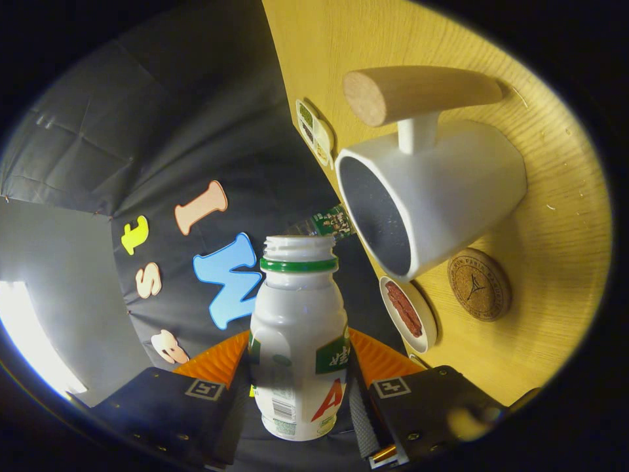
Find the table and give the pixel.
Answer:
(558, 196)

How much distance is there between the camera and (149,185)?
2.630ft

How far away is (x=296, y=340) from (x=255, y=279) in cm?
67.4

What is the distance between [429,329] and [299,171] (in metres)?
0.697

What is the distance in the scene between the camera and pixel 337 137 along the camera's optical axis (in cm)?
38.7

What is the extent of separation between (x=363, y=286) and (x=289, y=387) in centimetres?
63.1

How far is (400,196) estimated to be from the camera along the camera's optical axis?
67 mm

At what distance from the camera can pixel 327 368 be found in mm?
90

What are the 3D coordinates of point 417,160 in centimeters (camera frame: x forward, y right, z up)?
(6.7, 3.7, 3.1)

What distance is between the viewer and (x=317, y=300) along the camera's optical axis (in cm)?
9.7

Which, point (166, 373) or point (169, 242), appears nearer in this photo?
point (166, 373)

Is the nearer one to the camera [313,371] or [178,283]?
[313,371]

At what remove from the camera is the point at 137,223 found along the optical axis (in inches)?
31.79

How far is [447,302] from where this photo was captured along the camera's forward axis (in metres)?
0.253

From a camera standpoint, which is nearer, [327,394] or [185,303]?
[327,394]

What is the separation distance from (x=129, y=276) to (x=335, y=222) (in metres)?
1.107

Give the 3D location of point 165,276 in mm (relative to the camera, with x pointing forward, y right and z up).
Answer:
(762, -650, -200)

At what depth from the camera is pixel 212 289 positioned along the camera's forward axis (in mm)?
732
